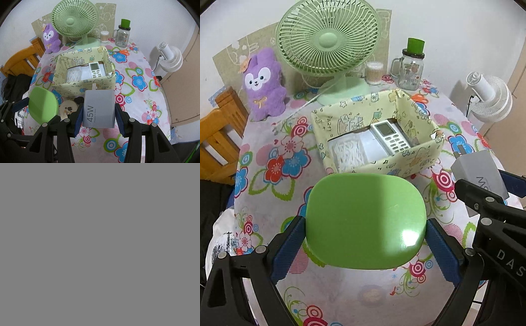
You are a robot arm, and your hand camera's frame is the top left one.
1. the round cream lid at (68,109) or the point at (122,85) nearer to camera
the round cream lid at (68,109)
2. how far away is the white remote control at (97,70) from the camera in this shot
Use centimetres.
~30.8 cm
3. Pick the farther one: the point at (73,63) or the yellow patterned box at (86,86).
the point at (73,63)
4. What depth would a depth sensor at the camera report for the point at (164,65) in centimetres?
~49.3 cm
5. Estimate depth: the point at (119,76). Use centimetres.
~32.6 cm
6. Give an estimate of the distance between the yellow patterned box at (86,86) and the point at (164,82). Use centimetres.
~141.9 cm
